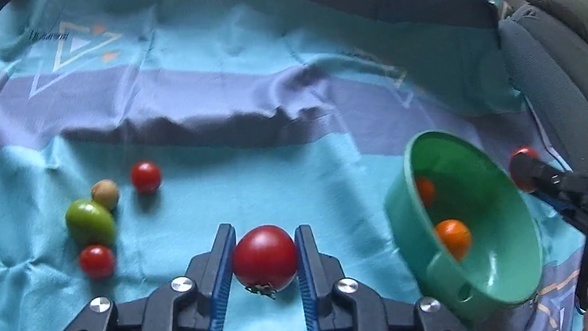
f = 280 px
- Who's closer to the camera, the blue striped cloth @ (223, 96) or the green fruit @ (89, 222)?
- the green fruit
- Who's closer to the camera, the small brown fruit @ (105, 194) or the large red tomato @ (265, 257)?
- the large red tomato
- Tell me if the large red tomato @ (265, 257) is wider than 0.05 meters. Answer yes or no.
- no
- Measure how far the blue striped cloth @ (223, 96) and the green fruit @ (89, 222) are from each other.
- 22.0 centimeters
